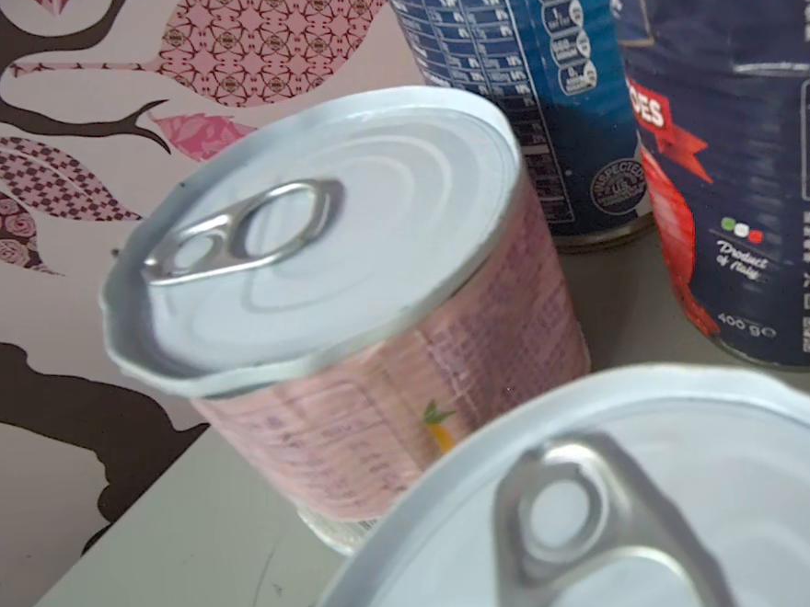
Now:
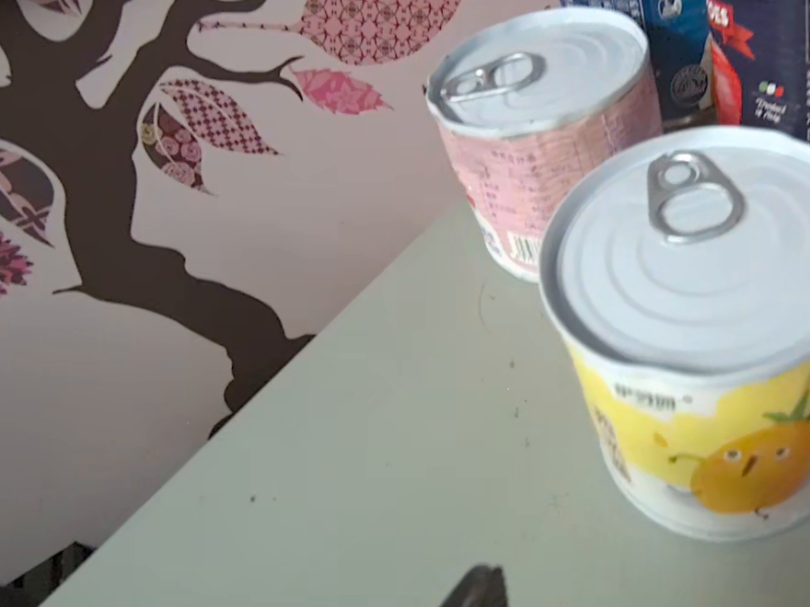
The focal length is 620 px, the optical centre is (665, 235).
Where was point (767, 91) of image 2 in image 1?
[735, 232]
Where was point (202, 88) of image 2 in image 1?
[28, 147]
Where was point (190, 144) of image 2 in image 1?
[17, 216]
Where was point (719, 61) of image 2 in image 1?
[655, 175]
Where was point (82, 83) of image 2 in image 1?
out of view
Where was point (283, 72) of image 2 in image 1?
[141, 120]
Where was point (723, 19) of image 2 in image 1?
[654, 116]
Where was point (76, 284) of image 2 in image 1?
out of view
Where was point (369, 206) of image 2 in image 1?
hidden
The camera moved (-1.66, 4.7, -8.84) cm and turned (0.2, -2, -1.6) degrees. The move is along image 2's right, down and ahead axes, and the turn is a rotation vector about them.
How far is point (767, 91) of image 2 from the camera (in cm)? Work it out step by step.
Match in image 1: (735, 232)
Lens distortion: small, but non-square pixels can throw off triangulation
Depth by eye ≈ 21.4 cm
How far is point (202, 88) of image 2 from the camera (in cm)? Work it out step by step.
Match in image 1: (28, 147)
Lens distortion: small, but non-square pixels can throw off triangulation
Depth by eye ≈ 48.2 cm
